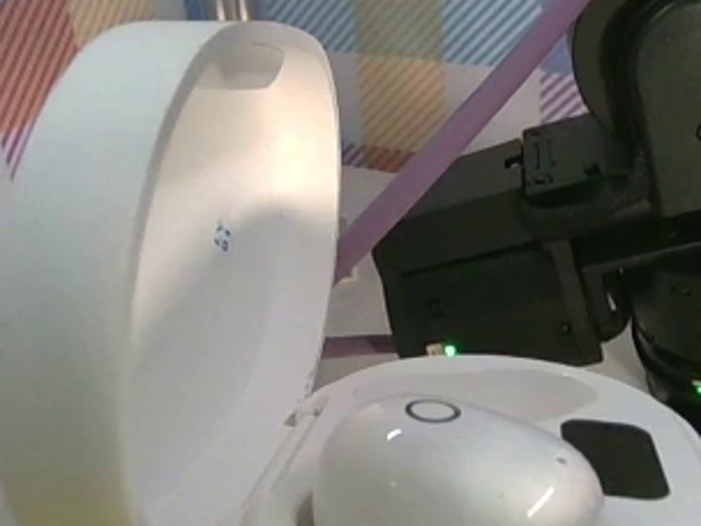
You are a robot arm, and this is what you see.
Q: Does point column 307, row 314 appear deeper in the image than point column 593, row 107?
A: No.
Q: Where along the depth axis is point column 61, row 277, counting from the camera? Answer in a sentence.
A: That's 5.2 cm.
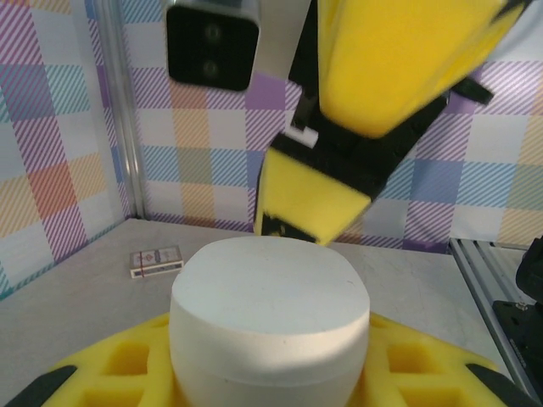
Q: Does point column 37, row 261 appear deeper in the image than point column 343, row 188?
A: Yes.
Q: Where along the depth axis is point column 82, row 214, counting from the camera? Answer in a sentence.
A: That's 70.3 cm.
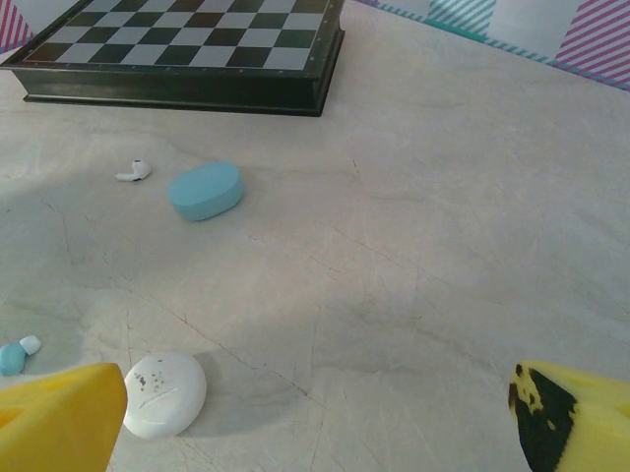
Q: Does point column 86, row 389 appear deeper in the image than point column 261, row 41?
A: No.
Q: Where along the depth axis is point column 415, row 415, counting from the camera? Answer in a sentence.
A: That's 21.8 cm.
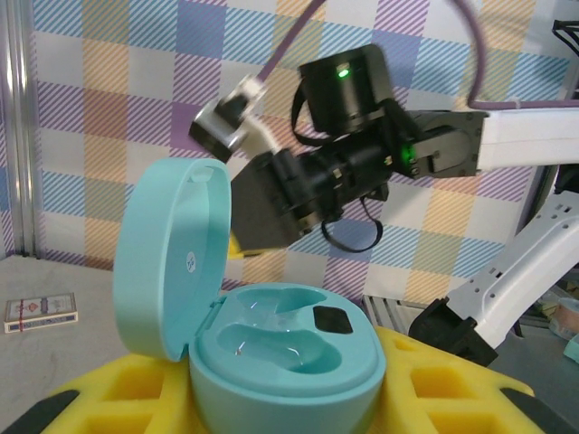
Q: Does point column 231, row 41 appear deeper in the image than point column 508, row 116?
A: Yes.
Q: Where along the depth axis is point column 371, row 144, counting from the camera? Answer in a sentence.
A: That's 30.9 cm.
